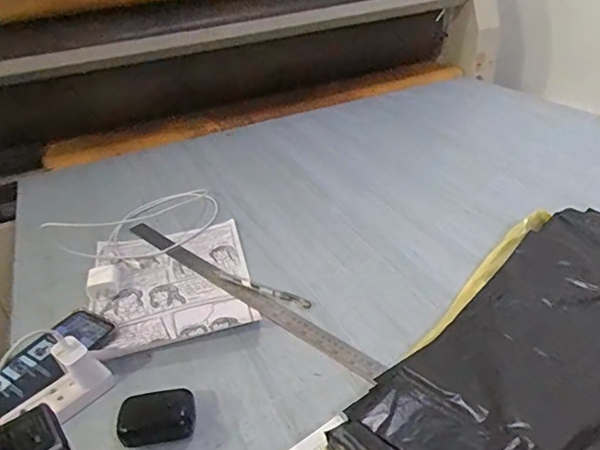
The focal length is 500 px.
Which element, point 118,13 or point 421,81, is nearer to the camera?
point 118,13

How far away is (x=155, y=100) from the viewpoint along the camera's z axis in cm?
137.5

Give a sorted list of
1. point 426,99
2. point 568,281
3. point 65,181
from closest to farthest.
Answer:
point 568,281 < point 65,181 < point 426,99

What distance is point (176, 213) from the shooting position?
918mm

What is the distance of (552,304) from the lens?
57.7 cm

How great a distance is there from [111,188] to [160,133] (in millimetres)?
192

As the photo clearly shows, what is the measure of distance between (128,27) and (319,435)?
1.25 m

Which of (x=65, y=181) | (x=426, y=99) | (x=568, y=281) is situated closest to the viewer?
(x=568, y=281)

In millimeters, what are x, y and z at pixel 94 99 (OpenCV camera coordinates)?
(-536, -327, 1292)

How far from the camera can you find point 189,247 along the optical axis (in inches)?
32.47

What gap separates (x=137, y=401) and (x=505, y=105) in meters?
1.23

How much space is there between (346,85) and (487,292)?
105.2 centimetres

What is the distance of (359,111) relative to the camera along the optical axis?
1299 mm

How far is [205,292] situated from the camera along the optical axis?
72.1 cm

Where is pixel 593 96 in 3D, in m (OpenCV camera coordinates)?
(0.837, -0.366, 1.435)

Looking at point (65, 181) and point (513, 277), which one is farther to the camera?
point (65, 181)

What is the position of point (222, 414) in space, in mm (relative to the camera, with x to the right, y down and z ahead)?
(-84, 204, 531)

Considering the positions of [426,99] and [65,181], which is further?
[426,99]

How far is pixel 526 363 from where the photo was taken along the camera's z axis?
502 mm

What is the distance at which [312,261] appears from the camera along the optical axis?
0.74 metres

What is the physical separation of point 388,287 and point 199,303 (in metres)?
0.27

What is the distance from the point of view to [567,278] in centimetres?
61.1

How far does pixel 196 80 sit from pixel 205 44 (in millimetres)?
142
